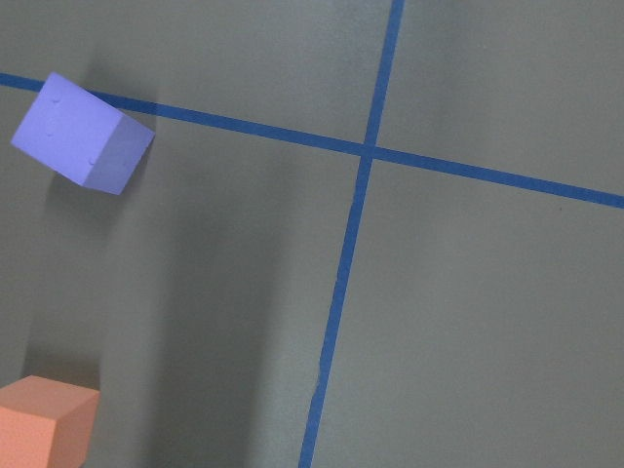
How far into the scene is pixel <195, 293>, counting from the camera? Reply in plain English. Looking through the camera, pixel <195, 293> is about 0.375 metres away.
How far is pixel <249, 147> from where the picture was taken? Reply in plain English. Pixel <249, 147> sits 0.377 metres from the camera.
Check: pixel <552, 164> nearer than 0.22 metres to camera? Nope
How far is pixel <156, 65> from where the picture was taken? Reply in plain English. Relative to the camera, pixel <156, 65> sits at a depth of 0.380 metres.
What's the camera's distance to pixel <409, 400>? Reply in plain English. Measured from the camera, pixel <409, 400> is 0.371 metres away.
is the camera less than 0.21 metres away from pixel <470, 416> Nope
Say how far pixel <249, 147> is from pixel <156, 65>. Reply in plain English. Between pixel <249, 147> and pixel <156, 65>, the distance is 0.105 metres.
How far off is pixel <146, 249> from whoever took this picture? Reply in plain English. The distance from the camera to pixel <146, 249> is 0.376 metres.
